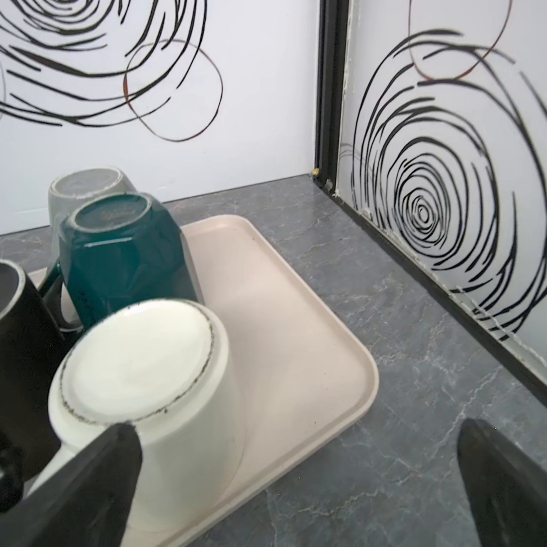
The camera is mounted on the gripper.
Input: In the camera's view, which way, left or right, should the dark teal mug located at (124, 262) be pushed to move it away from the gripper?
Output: Left.
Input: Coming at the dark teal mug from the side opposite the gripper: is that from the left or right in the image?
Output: Left.
